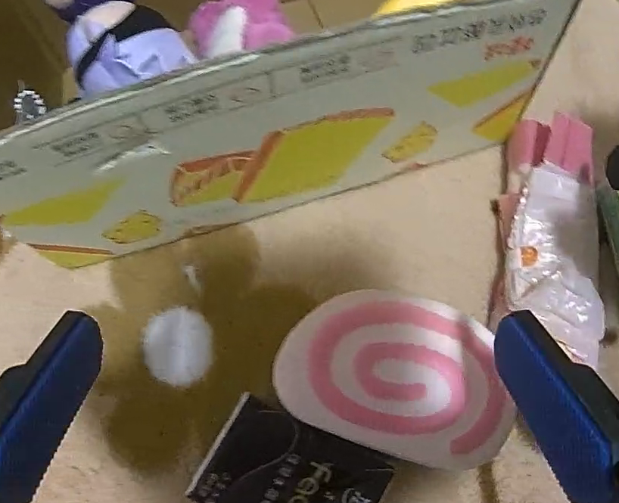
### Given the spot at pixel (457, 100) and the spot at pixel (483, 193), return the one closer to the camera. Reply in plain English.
The nearer to the camera, of the spot at pixel (457, 100) and the spot at pixel (483, 193), is the spot at pixel (457, 100).

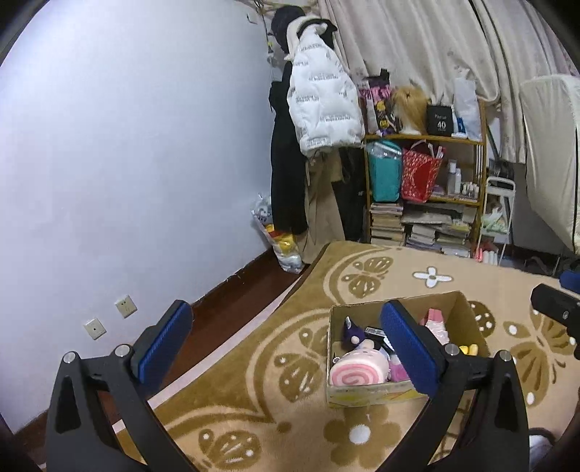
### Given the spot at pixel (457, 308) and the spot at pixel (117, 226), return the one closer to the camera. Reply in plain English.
The nearer to the camera, of the spot at pixel (457, 308) and the spot at pixel (117, 226), is the spot at pixel (457, 308).

